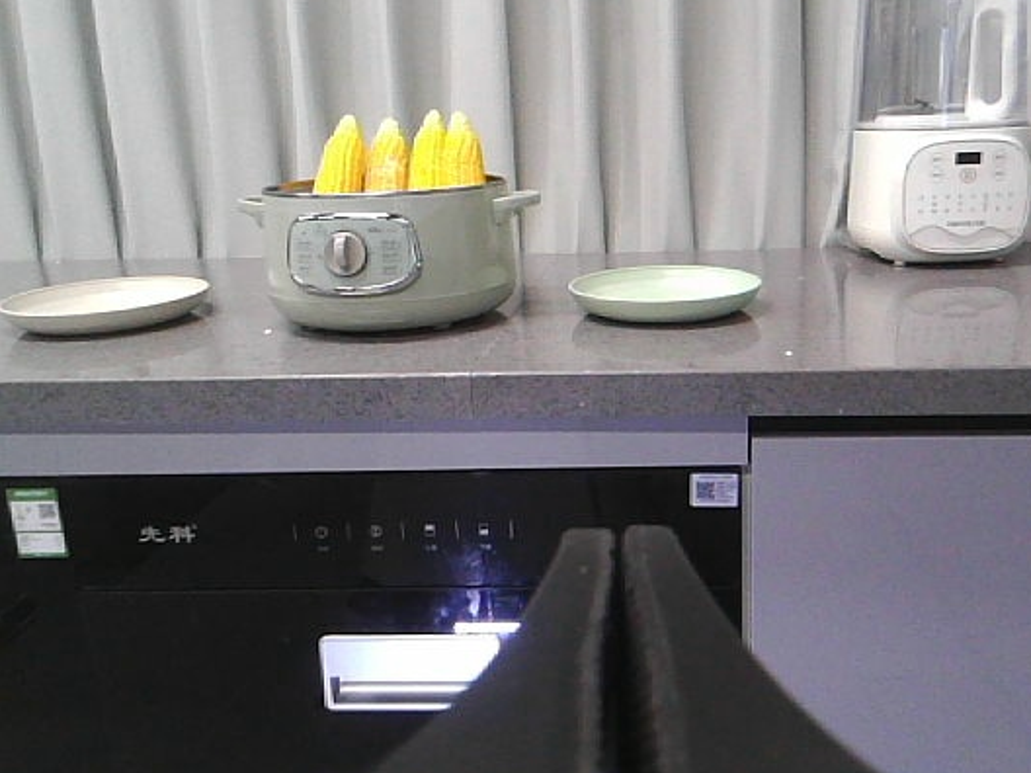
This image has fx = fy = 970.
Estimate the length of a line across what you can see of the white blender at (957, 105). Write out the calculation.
Actual size: about 22.0 cm
Edges: (858, 104), (1024, 107)
Size in pixels = sqrt((1024 - 858)^2 + (107 - 104)^2) = 166 px
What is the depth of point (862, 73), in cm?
128.4
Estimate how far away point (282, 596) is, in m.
0.854
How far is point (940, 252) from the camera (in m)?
1.159
